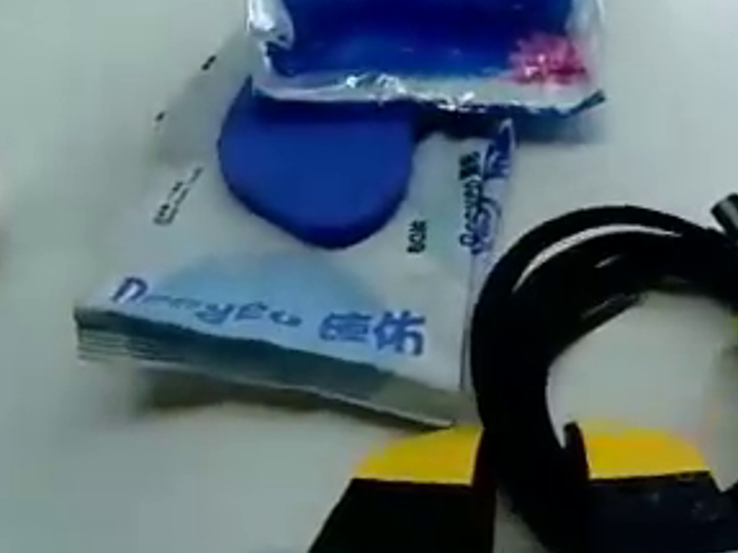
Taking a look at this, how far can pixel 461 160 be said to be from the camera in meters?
0.179

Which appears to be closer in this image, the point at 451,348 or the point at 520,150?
the point at 451,348

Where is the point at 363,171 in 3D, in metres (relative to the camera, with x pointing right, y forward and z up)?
(-0.002, 0.174, 0.034)

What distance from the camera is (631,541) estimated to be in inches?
2.59

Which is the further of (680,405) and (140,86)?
(140,86)

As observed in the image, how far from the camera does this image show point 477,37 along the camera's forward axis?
0.193 metres

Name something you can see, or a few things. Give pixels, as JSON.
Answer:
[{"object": "round white worktop", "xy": [21, 464]}, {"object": "coiled black cable", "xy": [654, 358]}]

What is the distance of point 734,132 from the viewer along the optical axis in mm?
183

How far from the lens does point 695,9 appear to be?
0.795ft

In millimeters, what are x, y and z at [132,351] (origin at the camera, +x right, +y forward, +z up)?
(-63, 133, -21)

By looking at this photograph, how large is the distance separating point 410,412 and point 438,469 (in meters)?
0.035

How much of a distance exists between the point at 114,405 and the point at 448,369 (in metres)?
0.100

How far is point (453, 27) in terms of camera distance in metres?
0.192

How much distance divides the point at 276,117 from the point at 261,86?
1.3 cm

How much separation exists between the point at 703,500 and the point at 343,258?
4.63 inches

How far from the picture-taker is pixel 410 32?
0.193m

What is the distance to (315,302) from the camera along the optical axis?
0.151 meters

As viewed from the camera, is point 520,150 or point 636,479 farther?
point 520,150
